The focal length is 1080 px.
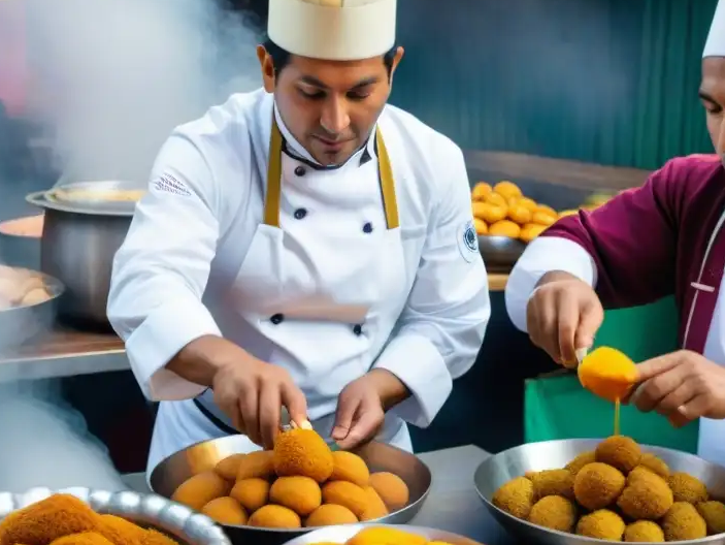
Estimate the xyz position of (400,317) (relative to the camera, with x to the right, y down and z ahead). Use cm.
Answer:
(8, 10, 231)

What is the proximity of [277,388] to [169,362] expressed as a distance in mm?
258

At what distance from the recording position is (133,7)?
5.66m

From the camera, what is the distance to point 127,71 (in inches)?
219

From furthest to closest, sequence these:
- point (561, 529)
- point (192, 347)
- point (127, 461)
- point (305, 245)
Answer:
point (127, 461) → point (305, 245) → point (192, 347) → point (561, 529)

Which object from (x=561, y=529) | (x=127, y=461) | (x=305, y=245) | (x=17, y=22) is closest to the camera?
(x=561, y=529)

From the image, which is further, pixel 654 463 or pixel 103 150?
pixel 103 150

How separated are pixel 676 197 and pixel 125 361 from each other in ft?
5.17

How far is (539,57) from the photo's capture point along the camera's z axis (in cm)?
649

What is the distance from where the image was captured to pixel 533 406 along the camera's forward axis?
3210mm

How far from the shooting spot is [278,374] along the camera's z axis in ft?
5.45

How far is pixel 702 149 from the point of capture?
549 cm

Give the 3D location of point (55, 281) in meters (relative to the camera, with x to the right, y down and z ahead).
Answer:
(-0.84, 0.02, 2.97)

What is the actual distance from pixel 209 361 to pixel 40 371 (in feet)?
4.12

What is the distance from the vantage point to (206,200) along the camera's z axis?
2054 mm

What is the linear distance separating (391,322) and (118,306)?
2.01 ft

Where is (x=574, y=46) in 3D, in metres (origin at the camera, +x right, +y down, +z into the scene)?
(1.23, -1.30, 6.22)

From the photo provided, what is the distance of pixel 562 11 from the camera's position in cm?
629

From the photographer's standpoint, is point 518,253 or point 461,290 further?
point 518,253

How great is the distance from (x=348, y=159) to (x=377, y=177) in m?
0.12

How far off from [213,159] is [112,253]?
878mm

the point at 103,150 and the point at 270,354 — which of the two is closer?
the point at 270,354

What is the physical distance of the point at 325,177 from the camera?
7.02 feet
